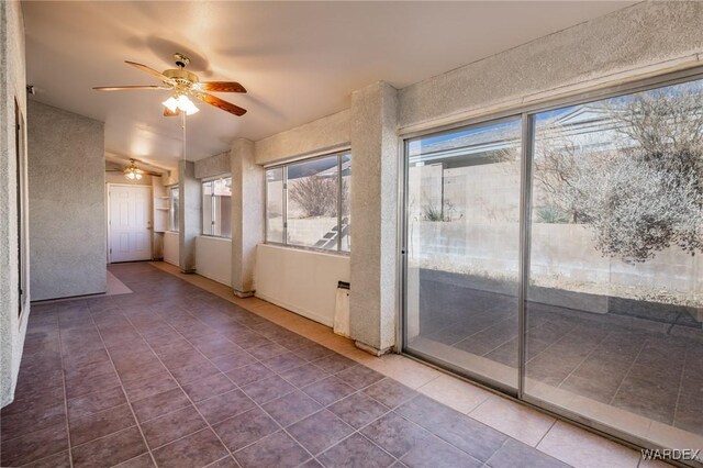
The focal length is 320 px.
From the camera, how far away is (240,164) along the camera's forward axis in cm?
529

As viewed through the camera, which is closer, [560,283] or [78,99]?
[560,283]

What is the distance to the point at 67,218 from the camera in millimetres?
5195

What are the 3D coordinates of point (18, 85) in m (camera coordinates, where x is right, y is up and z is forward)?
(-2.69, 1.20, 2.62)

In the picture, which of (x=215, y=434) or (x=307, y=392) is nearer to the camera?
(x=215, y=434)

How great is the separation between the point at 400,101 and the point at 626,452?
307 centimetres

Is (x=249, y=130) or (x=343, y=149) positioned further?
(x=249, y=130)

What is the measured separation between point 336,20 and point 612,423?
319cm

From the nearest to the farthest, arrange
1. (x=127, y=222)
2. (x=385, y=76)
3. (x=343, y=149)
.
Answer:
(x=385, y=76), (x=343, y=149), (x=127, y=222)

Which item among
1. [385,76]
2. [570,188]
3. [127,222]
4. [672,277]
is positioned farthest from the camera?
[127,222]

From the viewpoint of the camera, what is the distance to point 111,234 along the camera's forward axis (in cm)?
883

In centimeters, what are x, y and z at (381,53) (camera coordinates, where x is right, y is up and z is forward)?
(24, 144, 258)

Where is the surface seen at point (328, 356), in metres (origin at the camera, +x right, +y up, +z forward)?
(-0.22, -1.20, 3.17)

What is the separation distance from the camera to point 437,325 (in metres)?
3.08

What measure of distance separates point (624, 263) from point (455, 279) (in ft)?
3.87

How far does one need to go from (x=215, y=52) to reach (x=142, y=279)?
5.82m

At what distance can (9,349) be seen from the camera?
6.75 feet

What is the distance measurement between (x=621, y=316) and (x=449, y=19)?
222 cm

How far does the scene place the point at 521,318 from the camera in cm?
241

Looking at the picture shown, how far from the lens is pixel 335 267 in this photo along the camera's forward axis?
3951 mm

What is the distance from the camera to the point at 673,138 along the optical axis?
183 cm

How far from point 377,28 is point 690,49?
5.80 ft

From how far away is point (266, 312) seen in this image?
4.60 meters
